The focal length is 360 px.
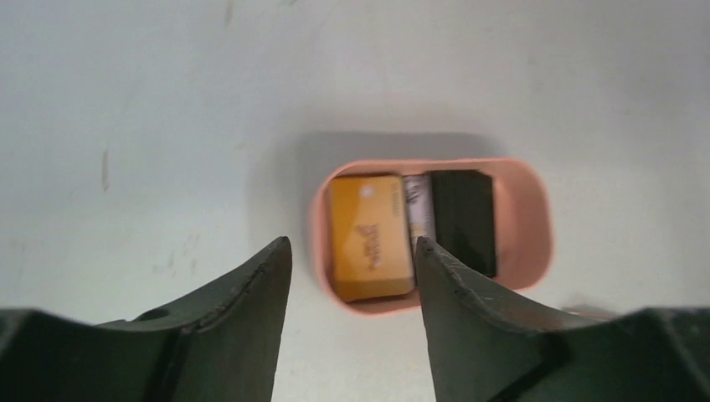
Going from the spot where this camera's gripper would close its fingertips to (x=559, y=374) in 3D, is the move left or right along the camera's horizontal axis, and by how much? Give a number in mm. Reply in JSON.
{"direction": "right", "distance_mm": 30}

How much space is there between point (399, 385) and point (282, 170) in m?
0.18

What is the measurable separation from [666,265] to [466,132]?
275 millimetres

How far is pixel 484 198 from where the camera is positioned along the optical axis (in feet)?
0.98

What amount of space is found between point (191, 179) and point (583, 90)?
38.6 centimetres

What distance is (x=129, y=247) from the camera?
22.6 centimetres

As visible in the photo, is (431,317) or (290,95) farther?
(290,95)

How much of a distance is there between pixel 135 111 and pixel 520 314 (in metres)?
0.26

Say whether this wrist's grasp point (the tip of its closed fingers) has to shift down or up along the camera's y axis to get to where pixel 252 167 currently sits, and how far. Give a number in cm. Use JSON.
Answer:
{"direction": "up", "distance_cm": 4.3}

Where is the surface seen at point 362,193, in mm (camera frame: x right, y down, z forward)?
(4, -6, 261)

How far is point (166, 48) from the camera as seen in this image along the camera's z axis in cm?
24.7

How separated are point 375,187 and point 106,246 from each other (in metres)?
0.18

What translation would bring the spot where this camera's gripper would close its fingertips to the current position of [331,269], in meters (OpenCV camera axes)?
(-0.017, 0.030, 0.106)

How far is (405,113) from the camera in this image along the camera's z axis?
0.988 ft

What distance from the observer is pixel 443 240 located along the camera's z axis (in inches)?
11.09

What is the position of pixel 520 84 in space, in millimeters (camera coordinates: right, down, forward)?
(158, -114, 346)

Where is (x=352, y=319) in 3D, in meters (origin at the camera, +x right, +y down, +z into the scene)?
(-0.003, 0.087, 0.266)

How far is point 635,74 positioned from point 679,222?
173mm

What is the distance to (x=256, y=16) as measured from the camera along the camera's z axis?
271 mm

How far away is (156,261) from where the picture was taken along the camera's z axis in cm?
23.0

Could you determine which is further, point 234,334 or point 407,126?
point 407,126

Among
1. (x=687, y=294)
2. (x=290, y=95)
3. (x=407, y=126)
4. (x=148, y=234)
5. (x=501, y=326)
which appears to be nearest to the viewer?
(x=501, y=326)

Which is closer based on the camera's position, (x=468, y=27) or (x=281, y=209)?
(x=281, y=209)

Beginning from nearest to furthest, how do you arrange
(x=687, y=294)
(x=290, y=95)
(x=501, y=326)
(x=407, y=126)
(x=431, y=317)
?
(x=501, y=326) < (x=431, y=317) < (x=290, y=95) < (x=407, y=126) < (x=687, y=294)

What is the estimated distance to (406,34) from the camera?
12.25 inches

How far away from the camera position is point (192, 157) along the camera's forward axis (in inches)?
9.60

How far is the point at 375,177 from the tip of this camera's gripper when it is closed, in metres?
0.12
